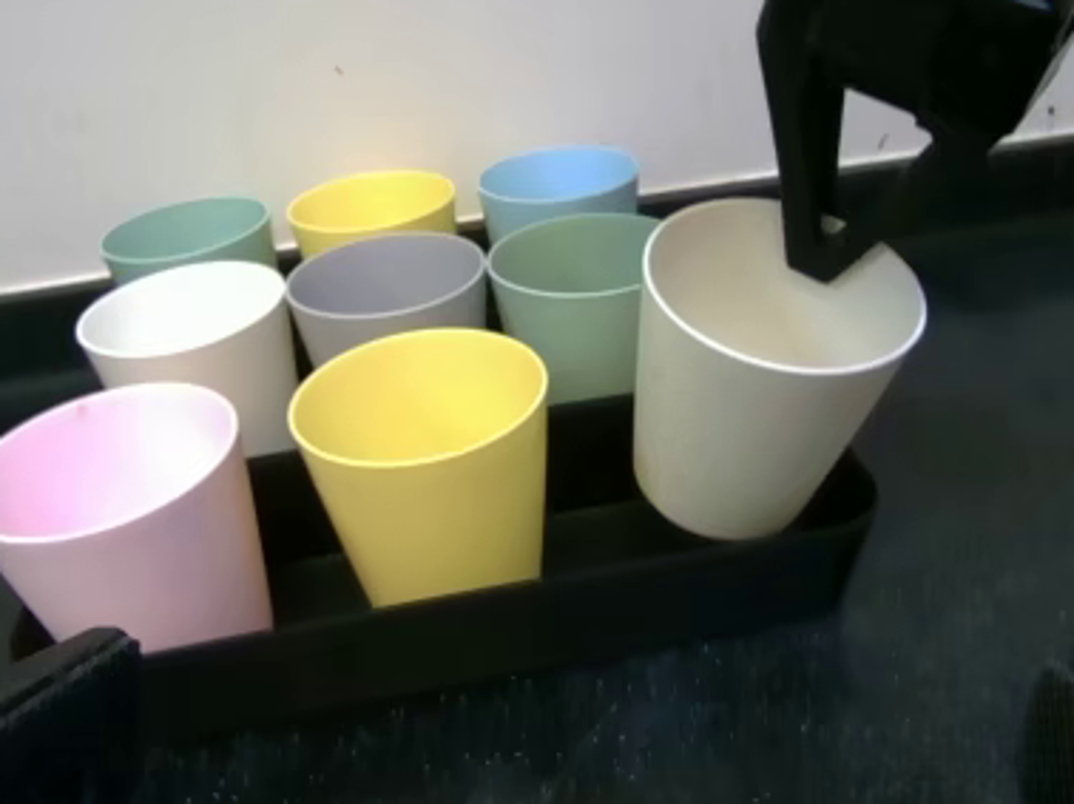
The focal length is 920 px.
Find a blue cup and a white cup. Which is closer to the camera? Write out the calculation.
Blue cup: at (569, 171), depth ≈ 44.2 cm
White cup: at (754, 330), depth ≈ 28.7 cm
Comparison: 28.7 < 44.2
Answer: white cup
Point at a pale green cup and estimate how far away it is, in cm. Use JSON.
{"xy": [563, 265], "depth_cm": 39.4}
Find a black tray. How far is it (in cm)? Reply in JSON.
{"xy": [646, 586], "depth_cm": 28.0}
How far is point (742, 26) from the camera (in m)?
0.481
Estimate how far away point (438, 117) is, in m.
0.485
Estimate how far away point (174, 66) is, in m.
0.460
